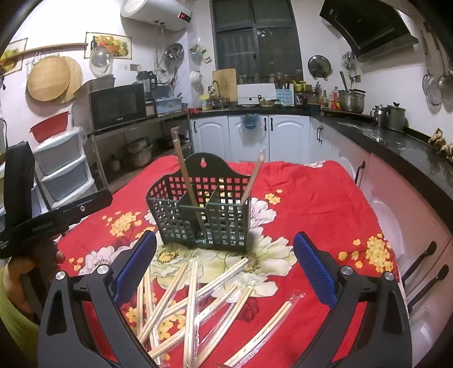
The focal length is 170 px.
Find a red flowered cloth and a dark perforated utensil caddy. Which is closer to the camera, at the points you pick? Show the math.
Red flowered cloth: at (316, 199), depth ≈ 39.4 cm
Dark perforated utensil caddy: at (219, 188), depth ≈ 32.1 cm
Depths: 32.1 < 39.4
Closer to the camera: dark perforated utensil caddy
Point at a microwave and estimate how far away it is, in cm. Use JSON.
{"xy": [101, 110], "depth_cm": 78.9}
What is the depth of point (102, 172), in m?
0.875
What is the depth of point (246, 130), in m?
1.682
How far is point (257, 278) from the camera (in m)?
0.241
